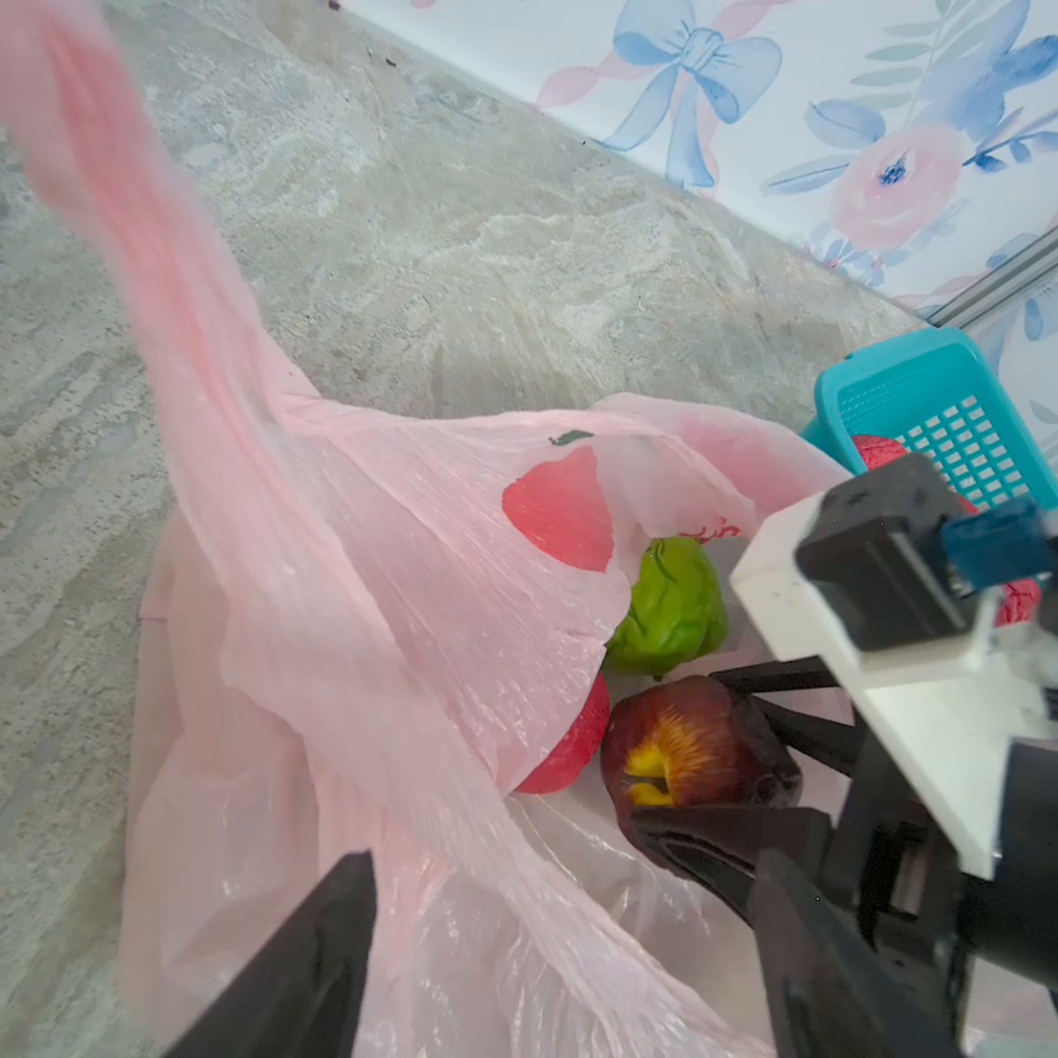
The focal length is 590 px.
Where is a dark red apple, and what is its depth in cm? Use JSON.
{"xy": [694, 752], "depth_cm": 21.7}
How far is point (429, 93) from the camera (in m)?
0.384
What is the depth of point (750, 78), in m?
0.475
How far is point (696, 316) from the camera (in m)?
0.457
